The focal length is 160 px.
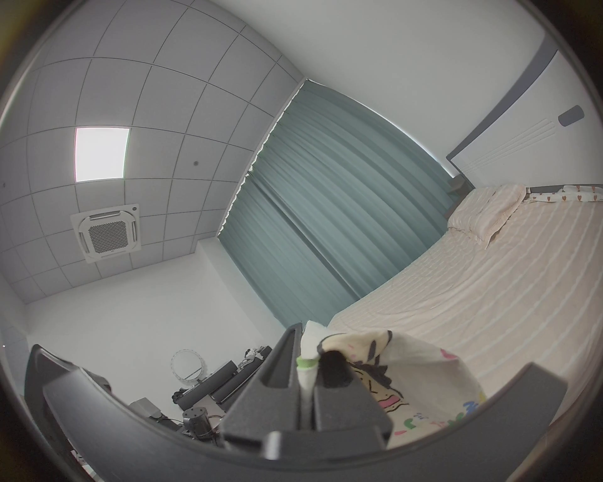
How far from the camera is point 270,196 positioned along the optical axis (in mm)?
2379

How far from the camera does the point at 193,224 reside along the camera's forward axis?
8.326 feet

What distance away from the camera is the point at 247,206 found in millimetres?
2686

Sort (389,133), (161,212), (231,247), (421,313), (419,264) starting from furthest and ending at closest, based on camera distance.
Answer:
(231,247)
(161,212)
(389,133)
(419,264)
(421,313)

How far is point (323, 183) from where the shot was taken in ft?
6.332

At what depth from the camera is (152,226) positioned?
6.152 feet

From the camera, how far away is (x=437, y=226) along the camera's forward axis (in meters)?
1.397

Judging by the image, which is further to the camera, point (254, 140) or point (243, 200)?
point (243, 200)

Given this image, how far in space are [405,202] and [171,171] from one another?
9.009 feet

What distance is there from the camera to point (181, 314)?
2.178 meters

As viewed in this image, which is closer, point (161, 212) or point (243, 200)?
point (161, 212)

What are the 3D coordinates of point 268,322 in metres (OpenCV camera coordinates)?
(-0.572, 1.450, 2.706)

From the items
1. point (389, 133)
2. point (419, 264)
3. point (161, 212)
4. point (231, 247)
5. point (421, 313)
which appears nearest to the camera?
point (421, 313)

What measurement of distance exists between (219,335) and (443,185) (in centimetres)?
374.5

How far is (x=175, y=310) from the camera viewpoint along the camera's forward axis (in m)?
2.157

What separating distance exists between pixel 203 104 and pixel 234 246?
7.920 feet

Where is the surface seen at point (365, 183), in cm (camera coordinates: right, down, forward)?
(72.3, -65.2, 169.0)

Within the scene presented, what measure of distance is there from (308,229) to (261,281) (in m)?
1.371

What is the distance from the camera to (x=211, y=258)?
2.878 meters

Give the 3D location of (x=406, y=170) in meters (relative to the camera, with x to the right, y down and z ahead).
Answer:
(1.114, -0.751, 1.449)

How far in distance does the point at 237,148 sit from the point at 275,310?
274.2 centimetres

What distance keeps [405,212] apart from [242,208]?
248.4cm
